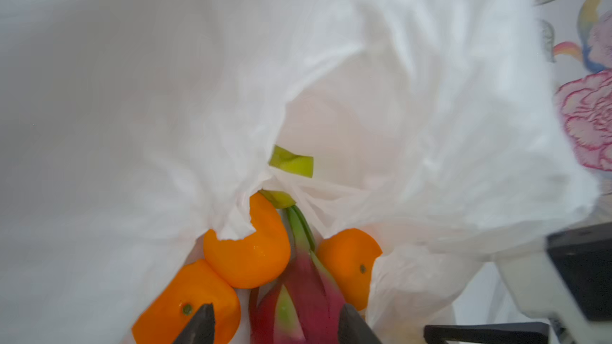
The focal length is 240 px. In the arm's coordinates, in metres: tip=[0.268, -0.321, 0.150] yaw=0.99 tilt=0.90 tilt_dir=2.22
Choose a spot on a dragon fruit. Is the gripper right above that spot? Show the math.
Dragon fruit: pixel (296, 315)
Going straight down, the gripper lands at: (223, 303)
Gap right in the image ≈ 0.043 m
Gap up in the image ≈ -0.007 m
Image right, in the arm's axes = (cos(yaw), sin(yaw)) = (cos(0.99), sin(0.99)) = (0.549, 0.836)
Image up, in the arm's axes = (-sin(yaw), cos(yaw)) = (-0.836, 0.549)
Move = gap right × image right + gap up × image up = 0.043 × (0.549, 0.836) + (-0.007) × (-0.836, 0.549) = (0.029, 0.032) m
Target = tip + move = (0.268, -0.321) + (0.029, 0.032) = (0.297, -0.289) m
Distance to move = √(0.029² + 0.032²) = 0.043 m
Lined up (within 0.02 m)? 0.043 ≥ 0.02, so no
